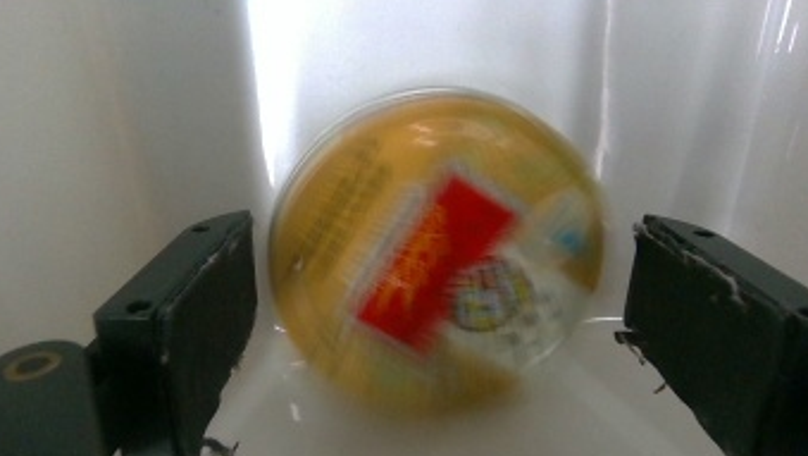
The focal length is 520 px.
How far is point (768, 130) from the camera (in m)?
0.128
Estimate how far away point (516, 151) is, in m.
0.082
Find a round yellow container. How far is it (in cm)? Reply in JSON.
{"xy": [434, 247], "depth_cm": 8.4}
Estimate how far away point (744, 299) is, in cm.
7.3
